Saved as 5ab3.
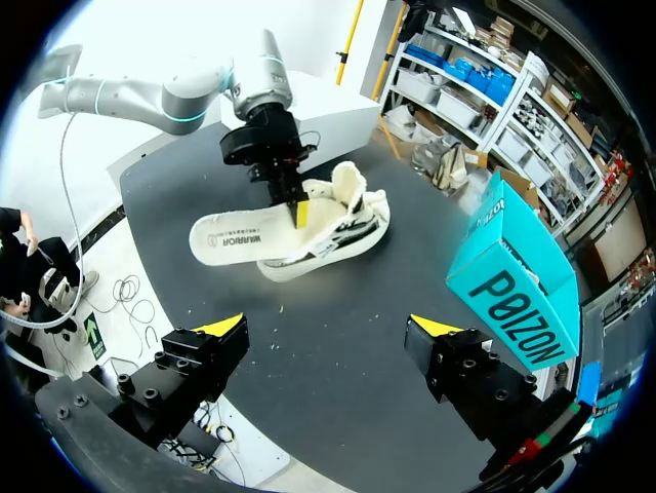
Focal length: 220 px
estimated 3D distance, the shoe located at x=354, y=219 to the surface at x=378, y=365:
0.222 m
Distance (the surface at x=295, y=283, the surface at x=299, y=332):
0.076 m
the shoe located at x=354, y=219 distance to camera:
0.310 m
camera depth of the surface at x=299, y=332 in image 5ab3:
0.291 m
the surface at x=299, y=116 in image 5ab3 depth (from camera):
0.354 m
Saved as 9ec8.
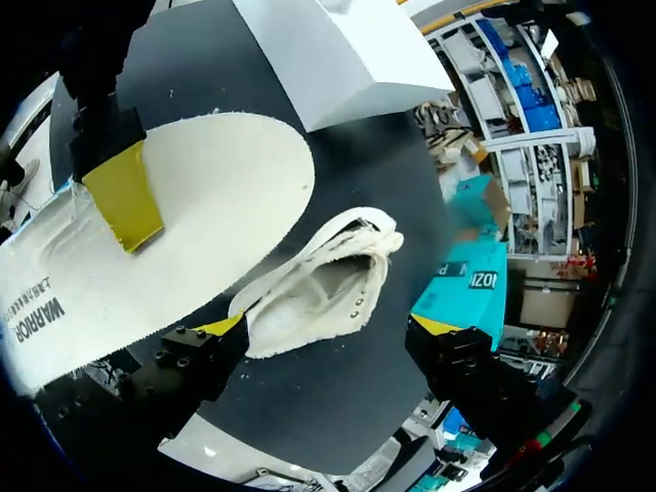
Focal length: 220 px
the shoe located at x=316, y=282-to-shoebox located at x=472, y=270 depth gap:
0.146 m
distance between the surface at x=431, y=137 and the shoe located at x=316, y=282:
1.689 m
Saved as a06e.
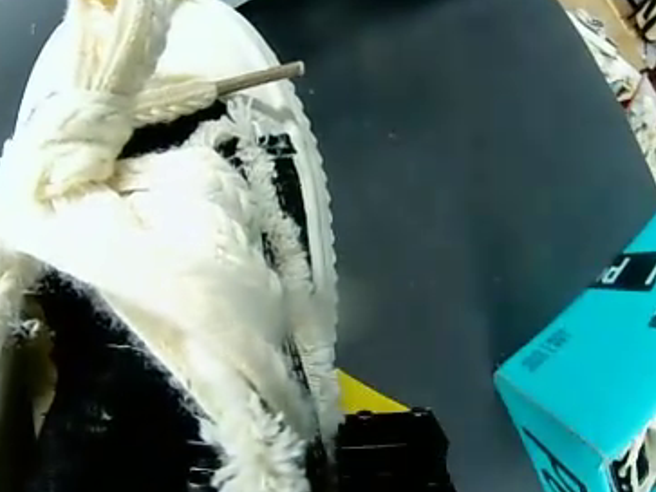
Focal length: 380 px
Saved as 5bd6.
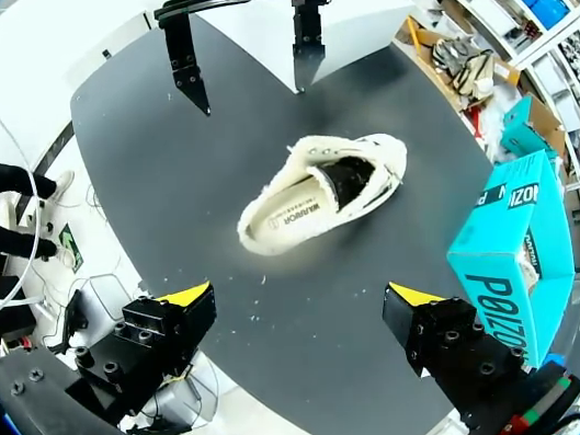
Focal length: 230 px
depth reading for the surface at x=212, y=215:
0.313 m
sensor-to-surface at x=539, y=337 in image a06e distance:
0.291 m
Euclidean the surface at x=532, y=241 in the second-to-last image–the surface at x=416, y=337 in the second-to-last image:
0.130 m
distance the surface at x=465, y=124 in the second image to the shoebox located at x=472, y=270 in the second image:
2.104 m
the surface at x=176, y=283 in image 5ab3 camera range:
0.284 m
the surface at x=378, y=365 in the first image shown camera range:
0.282 m
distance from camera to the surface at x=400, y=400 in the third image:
0.294 m
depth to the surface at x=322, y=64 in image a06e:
0.282 m
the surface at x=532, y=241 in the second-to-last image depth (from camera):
0.295 m
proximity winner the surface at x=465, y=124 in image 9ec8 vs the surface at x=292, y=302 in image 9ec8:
The surface at x=292, y=302 in image 9ec8
